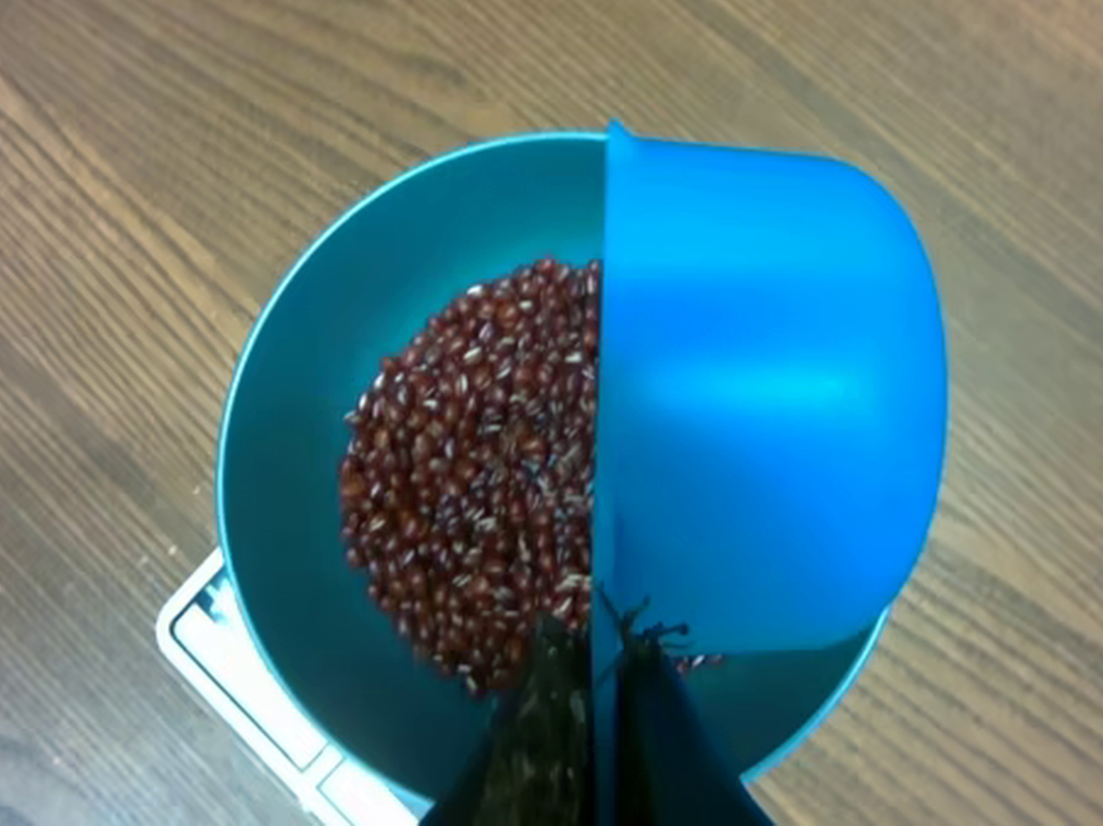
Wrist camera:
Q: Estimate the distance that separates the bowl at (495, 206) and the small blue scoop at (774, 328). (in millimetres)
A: Best guess: 143 mm.
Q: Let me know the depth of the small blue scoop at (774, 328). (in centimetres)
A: Estimated at 10.0 cm.
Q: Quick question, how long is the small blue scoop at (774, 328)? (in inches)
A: Estimated 2.8 in.
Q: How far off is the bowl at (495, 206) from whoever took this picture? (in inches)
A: It's about 8.9 in away.
